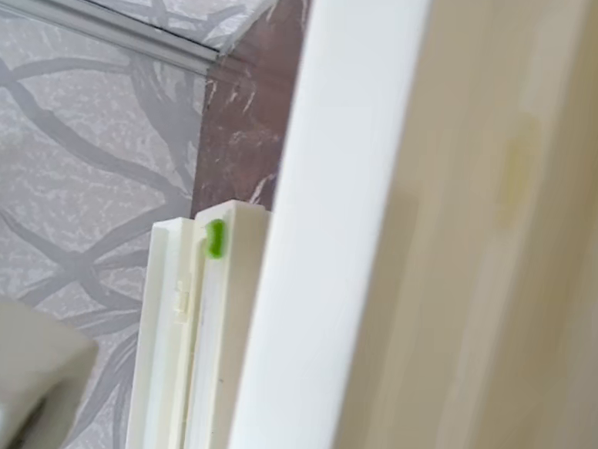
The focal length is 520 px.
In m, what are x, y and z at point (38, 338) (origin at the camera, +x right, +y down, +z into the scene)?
(-0.046, 0.020, 0.102)

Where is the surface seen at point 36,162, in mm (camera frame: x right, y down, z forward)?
(-318, -65, 723)

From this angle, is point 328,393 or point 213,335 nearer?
point 328,393

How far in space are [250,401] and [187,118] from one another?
29.94 inches

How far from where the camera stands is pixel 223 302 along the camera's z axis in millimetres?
310

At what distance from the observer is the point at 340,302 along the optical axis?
0.218 feet

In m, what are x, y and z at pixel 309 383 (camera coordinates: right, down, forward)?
(0.002, 0.020, 0.068)

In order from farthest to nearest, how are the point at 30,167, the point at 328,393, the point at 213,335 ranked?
the point at 30,167, the point at 213,335, the point at 328,393

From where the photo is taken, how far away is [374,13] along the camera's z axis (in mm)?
64

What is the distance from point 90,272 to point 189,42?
1.046 feet

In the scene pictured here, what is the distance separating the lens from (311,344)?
6.8cm

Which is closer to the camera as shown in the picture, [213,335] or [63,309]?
[213,335]

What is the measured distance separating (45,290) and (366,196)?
2.416ft

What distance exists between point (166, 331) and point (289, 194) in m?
0.358

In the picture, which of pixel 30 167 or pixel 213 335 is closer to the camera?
pixel 213 335

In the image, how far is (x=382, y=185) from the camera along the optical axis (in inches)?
2.52

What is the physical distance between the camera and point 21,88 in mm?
720

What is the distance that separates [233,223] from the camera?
1.036 feet

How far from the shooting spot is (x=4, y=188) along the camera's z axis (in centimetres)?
70.9

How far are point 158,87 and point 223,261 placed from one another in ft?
1.720

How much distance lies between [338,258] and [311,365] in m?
0.014

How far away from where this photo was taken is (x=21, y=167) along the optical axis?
28.19 inches

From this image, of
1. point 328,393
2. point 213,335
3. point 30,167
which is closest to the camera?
point 328,393
